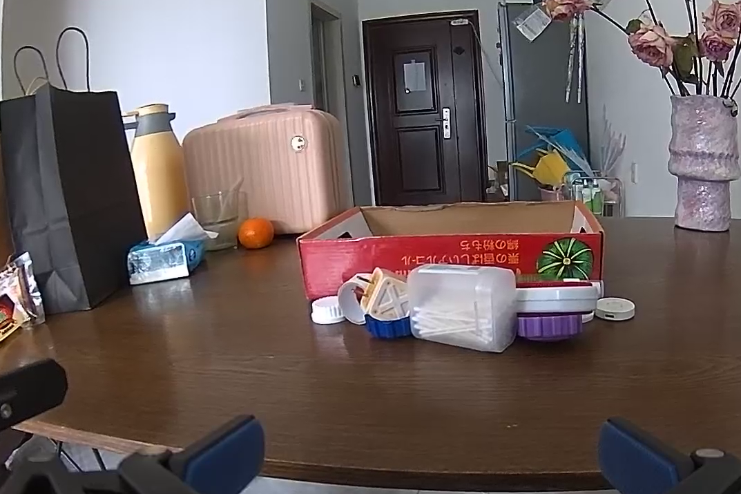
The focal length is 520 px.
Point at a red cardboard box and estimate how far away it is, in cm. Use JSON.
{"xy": [548, 241], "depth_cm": 50.6}
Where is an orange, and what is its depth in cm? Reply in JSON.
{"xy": [257, 232], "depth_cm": 85.3}
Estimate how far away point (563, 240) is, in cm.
50.3
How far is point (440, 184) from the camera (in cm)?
517.7
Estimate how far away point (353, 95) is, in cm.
465.1
